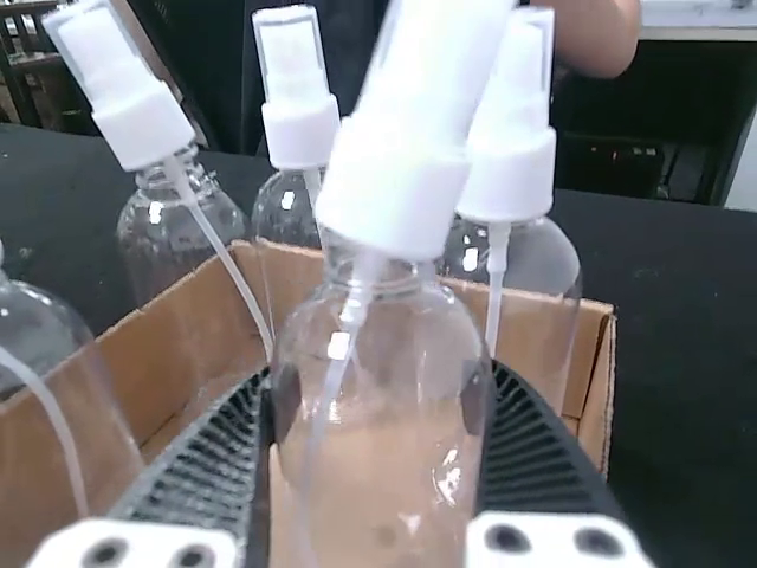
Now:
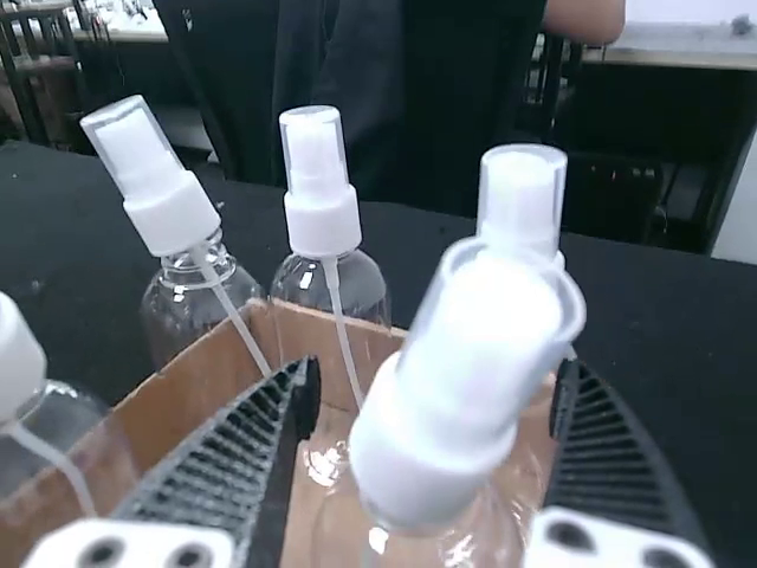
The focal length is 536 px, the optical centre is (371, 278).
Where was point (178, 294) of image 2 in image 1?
[154, 214]
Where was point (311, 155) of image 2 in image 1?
[288, 57]
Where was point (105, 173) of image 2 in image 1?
[97, 150]
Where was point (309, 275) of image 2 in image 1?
[290, 194]
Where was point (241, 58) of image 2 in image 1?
[232, 30]
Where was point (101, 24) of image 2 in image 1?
hidden
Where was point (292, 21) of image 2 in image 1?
out of view
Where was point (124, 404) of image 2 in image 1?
[106, 337]
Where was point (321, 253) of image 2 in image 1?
[302, 165]
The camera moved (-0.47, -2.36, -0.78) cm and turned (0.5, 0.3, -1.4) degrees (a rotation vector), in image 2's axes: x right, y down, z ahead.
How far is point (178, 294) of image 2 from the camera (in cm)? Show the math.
Match in image 1: (154, 214)
Lens distortion: small
Corrected for the turn = (154, 214) rotated by (-0.5, -0.3, 1.4) degrees = (153, 213)
Shift in y = 213 - 294 = -81 px
Pixels from centre = 213 - 278 = -65 px
Depth = (focal length * move down - pixels from centre * move ahead) / shift = (536 * (-2.36) - (-65) * (-0.78)) / (-81) = (-1264.96 - 50.7) / (-81) = -1315.66 / (-81) = 16.2 cm
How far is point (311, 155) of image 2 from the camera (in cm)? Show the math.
Match in image 1: (288, 57)
Lens distortion: small
Corrected for the turn = (288, 57) rotated by (-0.5, -0.3, 1.4) degrees = (291, 60)
Shift in y = 60 - 155 = -95 px
Pixels from centre = 60 - 278 = -218 px
Depth = (focal length * move down - pixels from centre * move ahead) / shift = (536 * (-2.36) - (-218) * (-0.78)) / (-95) = (-1264.96 - 170.04) / (-95) = -1435 / (-95) = 15.1 cm
